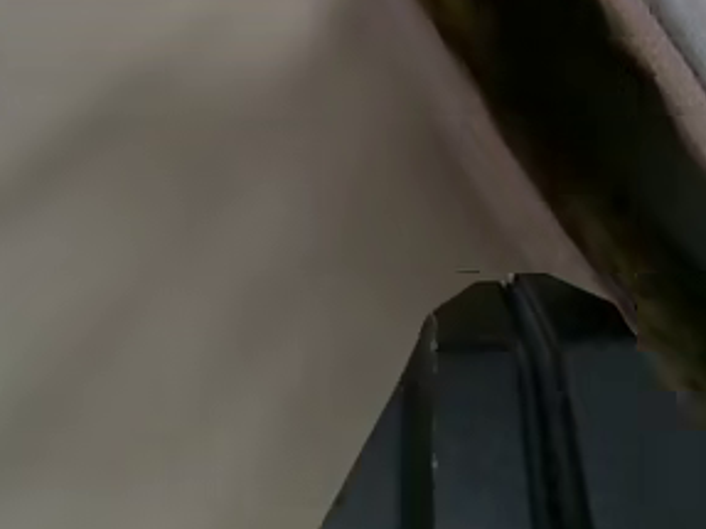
depth of the spot at pixel (151, 439) (centimetres): 15.8
nearest pick (the spot at pixel (483, 471), the spot at pixel (89, 348)): spot at pixel (483, 471)
the spot at pixel (591, 380) range from camera (centimetres): 7.2
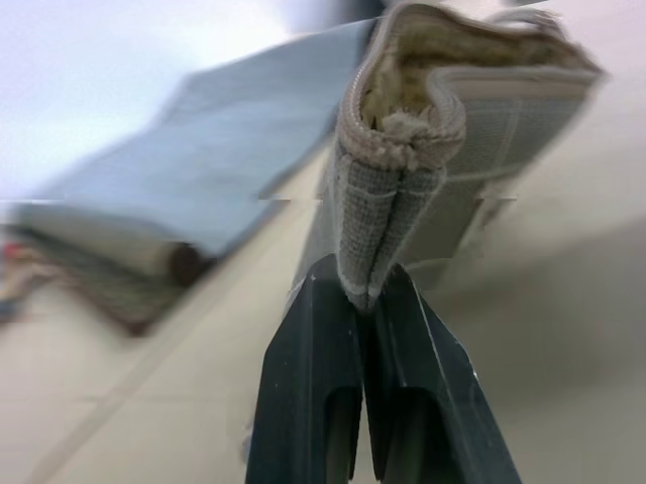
depth of the spot at pixel (428, 312) (centimetres): 6.7
nearest pick (the spot at pixel (300, 311), the spot at pixel (237, 223)): spot at pixel (300, 311)
the spot at pixel (143, 325) range from camera (centimetres): 24.7
